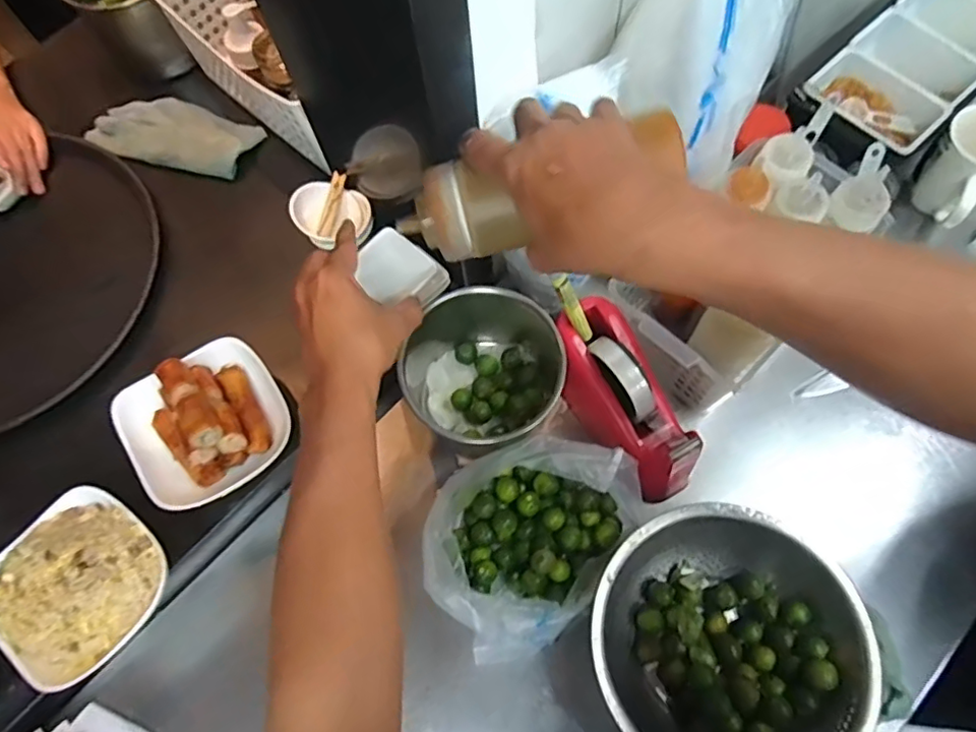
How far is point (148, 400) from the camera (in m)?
0.548
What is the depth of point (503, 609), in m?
0.493
